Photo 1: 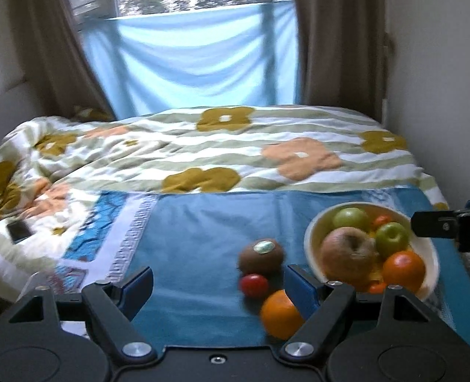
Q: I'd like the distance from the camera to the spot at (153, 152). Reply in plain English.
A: The distance from the camera to the spot at (153, 152) is 1101 millimetres.
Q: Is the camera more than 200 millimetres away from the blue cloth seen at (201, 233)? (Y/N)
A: Y
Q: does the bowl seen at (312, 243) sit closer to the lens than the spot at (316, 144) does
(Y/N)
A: Y
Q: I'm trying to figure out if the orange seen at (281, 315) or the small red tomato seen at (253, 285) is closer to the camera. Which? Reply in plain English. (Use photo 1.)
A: Between the small red tomato seen at (253, 285) and the orange seen at (281, 315), the nearer to the camera turns out to be the orange.
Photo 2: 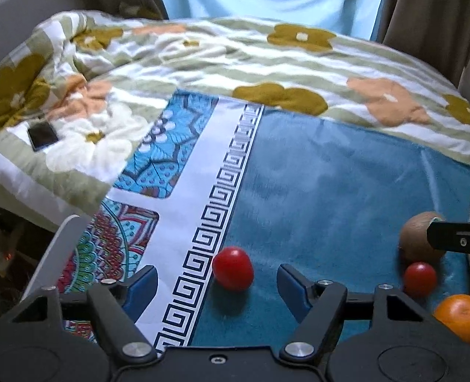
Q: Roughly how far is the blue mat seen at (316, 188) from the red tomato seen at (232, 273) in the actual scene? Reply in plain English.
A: The actual distance between the blue mat seen at (316, 188) and the red tomato seen at (232, 273) is close to 134 millimetres.
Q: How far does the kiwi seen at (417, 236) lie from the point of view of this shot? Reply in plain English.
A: In camera coordinates, the kiwi seen at (417, 236) has a depth of 211 millimetres.
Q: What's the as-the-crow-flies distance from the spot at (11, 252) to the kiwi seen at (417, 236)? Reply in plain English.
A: Straight-line distance, the spot at (11, 252) to the kiwi seen at (417, 236): 1257 millimetres.
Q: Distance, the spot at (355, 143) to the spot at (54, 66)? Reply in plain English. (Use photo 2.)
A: Straight-line distance, the spot at (355, 143) to the spot at (54, 66): 929 millimetres.
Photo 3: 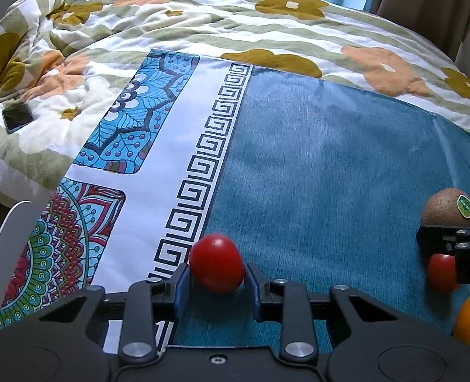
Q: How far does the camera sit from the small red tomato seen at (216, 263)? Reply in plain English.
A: The camera's distance to the small red tomato seen at (216, 263) comes out to 146 millimetres.
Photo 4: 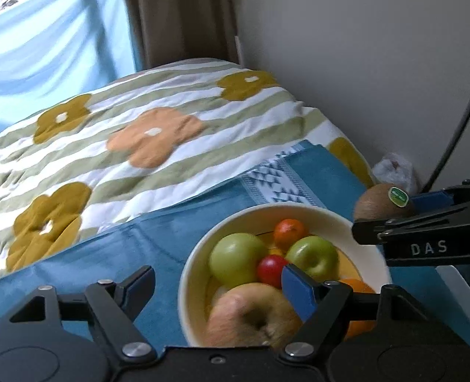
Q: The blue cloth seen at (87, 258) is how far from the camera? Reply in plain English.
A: The blue cloth seen at (87, 258) sits 292 millimetres from the camera.
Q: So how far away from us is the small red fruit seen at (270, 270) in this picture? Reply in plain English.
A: The photo places the small red fruit seen at (270, 270) at a depth of 218 millimetres.
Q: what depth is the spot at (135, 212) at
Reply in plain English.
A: The distance from the camera to the spot at (135, 212) is 597 millimetres.
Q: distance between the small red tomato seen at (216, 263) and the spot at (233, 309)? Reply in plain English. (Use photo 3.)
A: The real-world distance between the small red tomato seen at (216, 263) and the spot at (233, 309) is approximately 36 millimetres.
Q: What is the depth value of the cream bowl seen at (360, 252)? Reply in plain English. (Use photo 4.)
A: The cream bowl seen at (360, 252) is at a depth of 264 millimetres.
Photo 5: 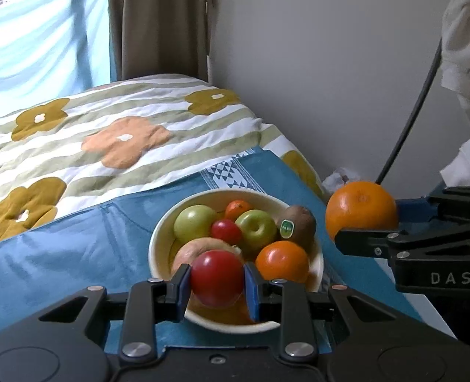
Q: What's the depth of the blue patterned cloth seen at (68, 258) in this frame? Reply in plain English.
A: Seen from the camera, the blue patterned cloth seen at (68, 258) lies at a depth of 304 millimetres.
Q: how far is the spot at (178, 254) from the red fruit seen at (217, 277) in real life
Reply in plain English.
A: The estimated distance from the spot at (178, 254) to the red fruit seen at (217, 277) is 136 millimetres.
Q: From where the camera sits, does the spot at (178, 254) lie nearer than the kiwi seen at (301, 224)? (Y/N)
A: Y
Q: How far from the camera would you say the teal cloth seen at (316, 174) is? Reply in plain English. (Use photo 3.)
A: The teal cloth seen at (316, 174) lies at roughly 217 millimetres from the camera.
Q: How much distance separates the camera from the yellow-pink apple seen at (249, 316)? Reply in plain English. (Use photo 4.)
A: The photo places the yellow-pink apple seen at (249, 316) at a depth of 181 millimetres.
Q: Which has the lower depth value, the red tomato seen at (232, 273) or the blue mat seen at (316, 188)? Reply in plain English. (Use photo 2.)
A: In the depth comparison of the red tomato seen at (232, 273) and the blue mat seen at (316, 188), the closer one is the red tomato.
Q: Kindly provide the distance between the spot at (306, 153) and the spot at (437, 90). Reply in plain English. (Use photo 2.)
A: From the spot at (306, 153) to the spot at (437, 90) it is 970 millimetres.
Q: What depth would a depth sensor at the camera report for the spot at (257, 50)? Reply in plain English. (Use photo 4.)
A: The spot at (257, 50) lies at roughly 1205 millimetres from the camera.
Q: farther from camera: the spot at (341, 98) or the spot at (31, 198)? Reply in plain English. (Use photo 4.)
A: For the spot at (341, 98) versus the spot at (31, 198), the deeper object is the spot at (341, 98).
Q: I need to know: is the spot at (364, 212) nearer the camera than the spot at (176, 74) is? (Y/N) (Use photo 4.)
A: Y
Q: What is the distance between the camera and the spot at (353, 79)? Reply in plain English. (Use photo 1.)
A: The photo places the spot at (353, 79) at a depth of 1399 millimetres.
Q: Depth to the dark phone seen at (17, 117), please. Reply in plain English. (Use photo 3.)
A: Relative to the camera, the dark phone seen at (17, 117) sits at a depth of 537 millimetres.
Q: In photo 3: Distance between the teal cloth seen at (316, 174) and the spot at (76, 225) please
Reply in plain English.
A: Measured point to point, the teal cloth seen at (316, 174) and the spot at (76, 225) are 192 millimetres apart.
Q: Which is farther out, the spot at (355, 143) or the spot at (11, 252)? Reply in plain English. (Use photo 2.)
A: In terms of distance to the camera, between the spot at (355, 143) and the spot at (11, 252) the larger belongs to the spot at (11, 252).
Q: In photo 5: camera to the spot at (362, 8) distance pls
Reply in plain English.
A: From the lens, the spot at (362, 8) is about 632 millimetres away.
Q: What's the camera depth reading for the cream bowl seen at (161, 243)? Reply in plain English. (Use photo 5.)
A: In camera coordinates, the cream bowl seen at (161, 243) has a depth of 309 millimetres.
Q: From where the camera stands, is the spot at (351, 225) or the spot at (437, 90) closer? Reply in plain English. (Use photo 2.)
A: Comparing the spot at (351, 225) with the spot at (437, 90), the nearer to the camera is the spot at (351, 225).
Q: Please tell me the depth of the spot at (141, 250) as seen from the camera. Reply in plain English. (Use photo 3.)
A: Along the camera's viewing axis, the spot at (141, 250) is 176 millimetres out.
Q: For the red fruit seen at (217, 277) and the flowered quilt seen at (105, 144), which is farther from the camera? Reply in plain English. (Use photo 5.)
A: Checking the red fruit seen at (217, 277) against the flowered quilt seen at (105, 144), the farther from the camera turns out to be the flowered quilt.
